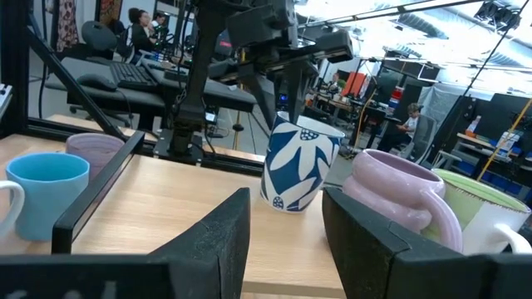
Which side of the image would the lilac mug seen at x=391, y=183 move toward on its way to the white blue-rimmed mug seen at x=303, y=146, the left or the right?
Left

Is the white blue-rimmed mug seen at x=303, y=146 too wide relative to a 0.06m gripper opening? Yes or no?
Yes

